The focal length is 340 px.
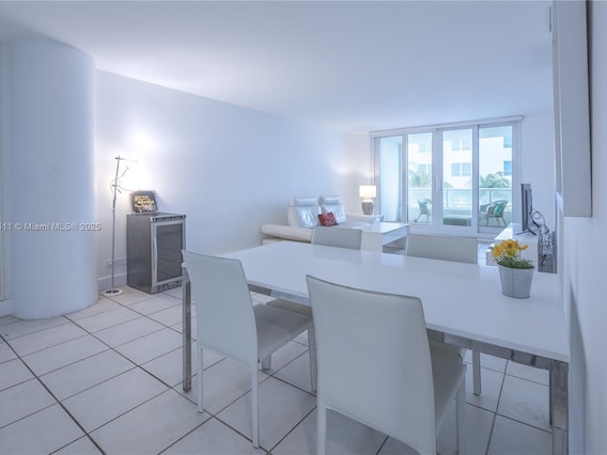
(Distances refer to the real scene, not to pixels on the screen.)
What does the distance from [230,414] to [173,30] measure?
9.15 feet

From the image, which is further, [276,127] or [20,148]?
[276,127]

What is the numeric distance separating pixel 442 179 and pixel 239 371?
618cm

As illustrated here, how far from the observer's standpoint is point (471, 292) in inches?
53.9

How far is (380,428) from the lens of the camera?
3.70 feet

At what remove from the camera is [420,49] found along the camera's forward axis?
3.13m

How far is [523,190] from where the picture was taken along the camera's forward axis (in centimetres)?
342

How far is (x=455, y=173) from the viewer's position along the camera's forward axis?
22.7 ft

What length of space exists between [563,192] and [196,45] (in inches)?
122

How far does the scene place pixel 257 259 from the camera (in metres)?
2.04

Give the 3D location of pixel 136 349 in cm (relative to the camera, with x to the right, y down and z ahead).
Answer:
(-119, 87, 243)

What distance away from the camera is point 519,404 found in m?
1.79

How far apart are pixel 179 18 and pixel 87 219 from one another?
6.59 feet

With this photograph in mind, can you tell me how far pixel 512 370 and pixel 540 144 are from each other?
5.40m

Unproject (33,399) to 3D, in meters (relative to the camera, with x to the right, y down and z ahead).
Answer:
(-1.48, 0.94, 1.87)

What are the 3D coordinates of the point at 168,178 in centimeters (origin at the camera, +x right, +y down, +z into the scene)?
(-171, -62, 431)

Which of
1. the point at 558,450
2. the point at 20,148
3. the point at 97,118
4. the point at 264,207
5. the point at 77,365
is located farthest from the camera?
the point at 264,207

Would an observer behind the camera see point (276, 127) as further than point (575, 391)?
Yes

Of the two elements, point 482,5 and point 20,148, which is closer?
point 482,5

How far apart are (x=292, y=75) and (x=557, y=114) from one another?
3.07 m

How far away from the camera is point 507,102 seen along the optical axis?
5074mm

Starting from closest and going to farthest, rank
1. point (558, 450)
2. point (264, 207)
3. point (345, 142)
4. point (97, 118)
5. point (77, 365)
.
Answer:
point (558, 450) < point (77, 365) < point (97, 118) < point (264, 207) < point (345, 142)

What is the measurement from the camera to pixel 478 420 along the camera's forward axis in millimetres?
1675
